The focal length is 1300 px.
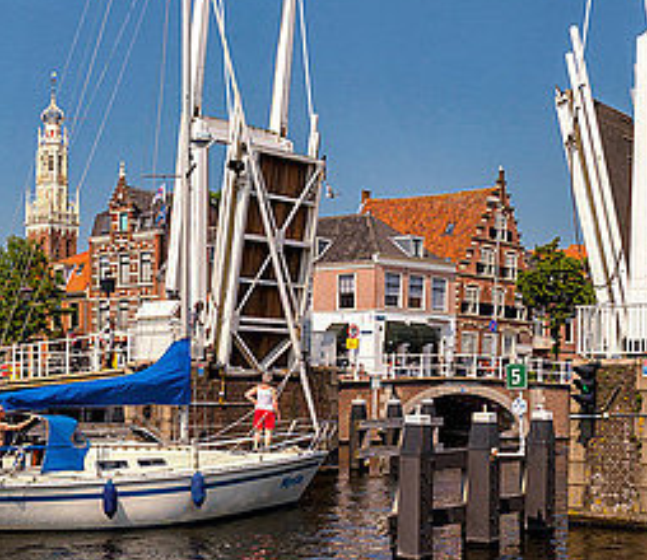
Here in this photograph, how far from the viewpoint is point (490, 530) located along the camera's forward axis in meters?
25.0

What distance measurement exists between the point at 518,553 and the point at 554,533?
8.42 ft

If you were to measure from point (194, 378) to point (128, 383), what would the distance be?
9161 millimetres

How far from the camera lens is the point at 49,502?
1091 inches

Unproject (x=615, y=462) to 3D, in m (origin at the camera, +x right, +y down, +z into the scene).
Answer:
(6.21, 3.87, 27.73)

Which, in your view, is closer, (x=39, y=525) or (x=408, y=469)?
(x=408, y=469)

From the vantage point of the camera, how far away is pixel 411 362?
5543cm

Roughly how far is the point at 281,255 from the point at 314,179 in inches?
116

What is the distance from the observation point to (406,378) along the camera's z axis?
48843mm

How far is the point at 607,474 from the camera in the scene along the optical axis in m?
27.7

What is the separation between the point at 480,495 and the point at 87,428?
10927 millimetres

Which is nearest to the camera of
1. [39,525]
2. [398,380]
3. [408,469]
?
[408,469]

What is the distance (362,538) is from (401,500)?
496cm

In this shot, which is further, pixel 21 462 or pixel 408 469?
pixel 21 462

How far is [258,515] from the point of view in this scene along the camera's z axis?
31.8m

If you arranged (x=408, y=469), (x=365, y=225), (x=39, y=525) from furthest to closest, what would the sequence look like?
(x=365, y=225) > (x=39, y=525) > (x=408, y=469)

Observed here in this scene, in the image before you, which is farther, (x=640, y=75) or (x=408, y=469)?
(x=640, y=75)

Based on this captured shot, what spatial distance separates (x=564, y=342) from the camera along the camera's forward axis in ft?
262

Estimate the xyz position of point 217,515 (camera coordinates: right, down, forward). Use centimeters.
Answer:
(-241, 537, 3004)

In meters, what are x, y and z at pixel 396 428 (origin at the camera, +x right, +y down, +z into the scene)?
(2.64, 5.38, 47.28)

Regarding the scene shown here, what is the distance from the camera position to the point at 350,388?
158 feet

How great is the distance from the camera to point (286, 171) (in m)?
41.5

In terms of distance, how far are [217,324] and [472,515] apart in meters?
16.8
